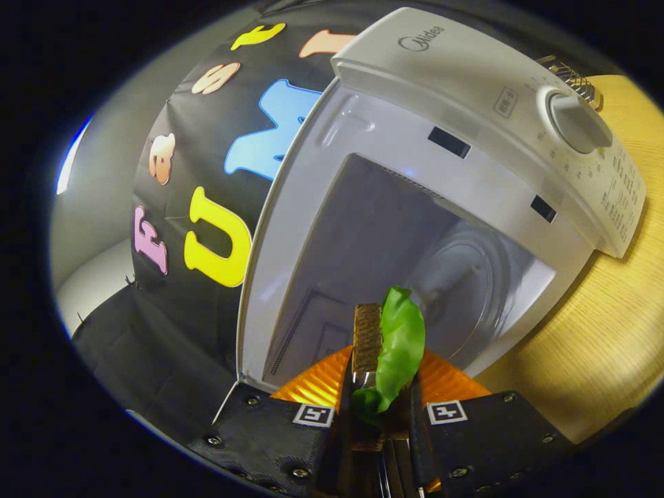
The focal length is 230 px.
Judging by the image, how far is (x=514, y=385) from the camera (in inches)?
4.62

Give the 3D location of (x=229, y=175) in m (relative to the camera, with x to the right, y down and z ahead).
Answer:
(-0.321, -0.250, 0.604)

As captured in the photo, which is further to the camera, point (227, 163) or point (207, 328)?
point (207, 328)

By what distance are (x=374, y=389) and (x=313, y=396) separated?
0.028m

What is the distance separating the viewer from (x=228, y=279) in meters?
0.708

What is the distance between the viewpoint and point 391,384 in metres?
0.081

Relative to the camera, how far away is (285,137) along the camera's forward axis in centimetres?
52.9

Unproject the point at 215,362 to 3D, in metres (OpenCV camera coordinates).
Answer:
(-0.556, 0.552, 0.790)

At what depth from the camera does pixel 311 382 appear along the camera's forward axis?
0.091 metres

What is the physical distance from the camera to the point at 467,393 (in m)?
0.064

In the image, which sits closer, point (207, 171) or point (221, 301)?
point (207, 171)

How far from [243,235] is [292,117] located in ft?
1.318

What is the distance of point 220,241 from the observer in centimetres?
67.6

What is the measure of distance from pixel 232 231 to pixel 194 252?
22.7 centimetres

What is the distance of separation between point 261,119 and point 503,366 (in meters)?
0.777

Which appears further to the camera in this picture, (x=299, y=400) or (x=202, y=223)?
(x=202, y=223)

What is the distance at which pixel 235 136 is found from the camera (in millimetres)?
563

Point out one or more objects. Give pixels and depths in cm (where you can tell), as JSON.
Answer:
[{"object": "food", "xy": [391, 346]}, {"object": "open microwave", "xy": [485, 104]}, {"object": "orange plate", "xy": [319, 384], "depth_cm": 8.9}]
